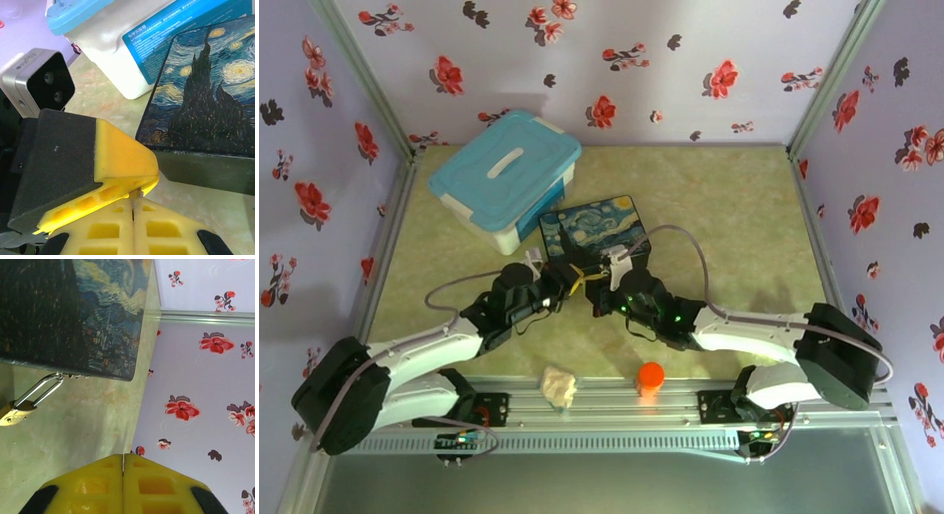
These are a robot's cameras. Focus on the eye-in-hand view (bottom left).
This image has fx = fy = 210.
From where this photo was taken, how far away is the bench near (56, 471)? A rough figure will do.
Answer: 11 in
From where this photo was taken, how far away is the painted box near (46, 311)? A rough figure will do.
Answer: 4 in
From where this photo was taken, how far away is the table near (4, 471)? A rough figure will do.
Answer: 8 in
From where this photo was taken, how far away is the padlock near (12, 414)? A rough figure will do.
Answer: 7 in
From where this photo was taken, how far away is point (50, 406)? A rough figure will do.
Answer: 10 in
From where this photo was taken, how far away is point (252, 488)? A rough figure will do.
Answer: 25 in
